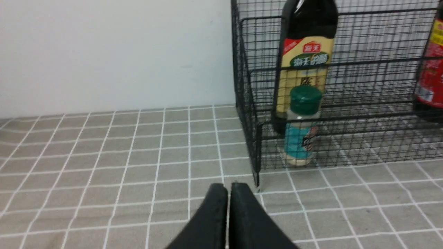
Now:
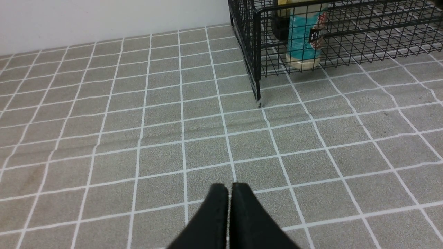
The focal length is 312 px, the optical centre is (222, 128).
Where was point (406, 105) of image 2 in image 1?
[386, 204]
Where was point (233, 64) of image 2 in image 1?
[236, 145]
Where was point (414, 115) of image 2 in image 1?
[392, 214]
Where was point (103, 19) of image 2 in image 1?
[125, 93]
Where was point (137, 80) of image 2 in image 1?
[151, 153]
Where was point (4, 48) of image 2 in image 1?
[31, 109]
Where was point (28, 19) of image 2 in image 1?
[58, 87]
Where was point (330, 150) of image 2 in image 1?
[318, 242]
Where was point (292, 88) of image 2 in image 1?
[287, 175]
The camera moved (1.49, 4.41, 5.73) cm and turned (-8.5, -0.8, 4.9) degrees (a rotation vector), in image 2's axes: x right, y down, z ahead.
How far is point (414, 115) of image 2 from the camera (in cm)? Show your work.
Same point in image 1: (392, 214)
Lens distortion: small
With the camera's turn undone = (392, 214) rotated by (8.5, 0.8, -4.9) degrees = (398, 152)
Disparity in y = 152 - 115 = 37 px
Pixels from centre = 152 - 128 = 24 px
Depth = (focal length * move down - pixels from centre * move ahead) / disparity = (312 * 4.41 - 24 * 5.73) / 37 = (1375.92 - 137.52) / 37 = 1238.4 / 37 = 33.5 cm
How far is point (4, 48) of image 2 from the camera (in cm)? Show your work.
Same point in image 1: (31, 109)
Lens distortion: small
With the camera's turn undone = (31, 109) rotated by (8.5, 0.8, -4.9) degrees = (31, 79)
Disparity in y = 79 - 48 = 31 px
Pixels from centre = 79 - 128 = -49 px
Depth = (focal length * move down - pixels from centre * move ahead) / disparity = (312 * 4.41 - (-49) * 5.73) / 31 = (1375.92 - (-280.77)) / 31 = 1656.69 / 31 = 53.4 cm
